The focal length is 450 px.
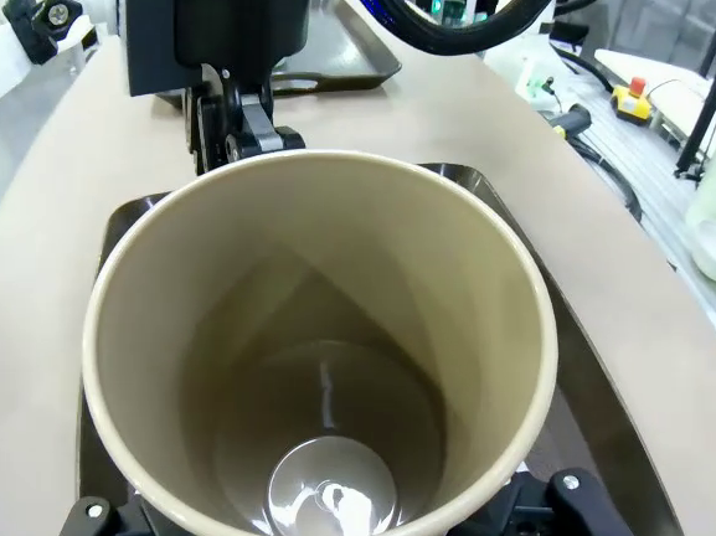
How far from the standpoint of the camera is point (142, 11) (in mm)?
134

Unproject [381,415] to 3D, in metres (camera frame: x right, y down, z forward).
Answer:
(0.009, 0.057, 0.167)

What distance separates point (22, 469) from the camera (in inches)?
7.53

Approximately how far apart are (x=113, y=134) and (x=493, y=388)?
465 millimetres

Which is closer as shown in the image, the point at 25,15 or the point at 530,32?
the point at 25,15

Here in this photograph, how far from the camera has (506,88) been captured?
53.8 cm

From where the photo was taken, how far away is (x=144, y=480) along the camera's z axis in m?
0.06

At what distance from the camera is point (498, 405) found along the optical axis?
0.10m

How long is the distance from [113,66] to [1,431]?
55.1cm

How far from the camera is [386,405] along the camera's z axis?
0.17 metres

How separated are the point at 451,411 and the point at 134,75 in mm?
171

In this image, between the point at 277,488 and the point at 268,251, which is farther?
the point at 277,488

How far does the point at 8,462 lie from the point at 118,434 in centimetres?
22.3

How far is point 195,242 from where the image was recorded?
0.12 meters

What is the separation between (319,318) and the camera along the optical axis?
0.512 ft

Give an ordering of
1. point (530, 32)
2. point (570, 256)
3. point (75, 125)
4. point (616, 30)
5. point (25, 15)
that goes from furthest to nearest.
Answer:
1. point (616, 30)
2. point (530, 32)
3. point (75, 125)
4. point (570, 256)
5. point (25, 15)

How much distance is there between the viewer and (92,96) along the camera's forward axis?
0.49 metres

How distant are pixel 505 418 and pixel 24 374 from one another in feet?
0.96

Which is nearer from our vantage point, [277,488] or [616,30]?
[277,488]

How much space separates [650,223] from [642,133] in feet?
1.19

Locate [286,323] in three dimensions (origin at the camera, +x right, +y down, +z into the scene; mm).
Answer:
(-25, 19, 154)

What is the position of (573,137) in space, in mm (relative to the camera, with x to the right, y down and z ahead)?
(391, -241, 732)

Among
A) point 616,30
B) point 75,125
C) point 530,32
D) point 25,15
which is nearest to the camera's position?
point 25,15
